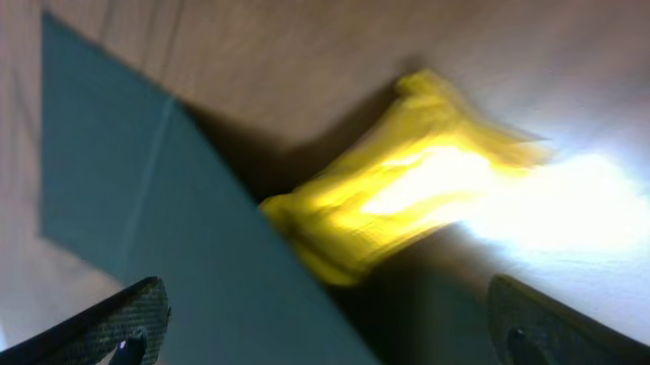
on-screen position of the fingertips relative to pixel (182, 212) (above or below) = below
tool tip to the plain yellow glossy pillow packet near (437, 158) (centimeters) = 8.6
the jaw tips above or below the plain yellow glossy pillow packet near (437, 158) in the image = below
